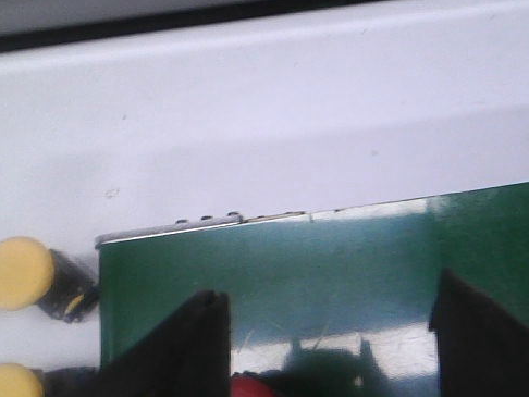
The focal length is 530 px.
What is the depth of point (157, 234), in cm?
28.5
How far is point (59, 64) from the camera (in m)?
0.392
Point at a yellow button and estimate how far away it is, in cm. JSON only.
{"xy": [17, 268], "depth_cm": 27.8}
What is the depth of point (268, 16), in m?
0.409
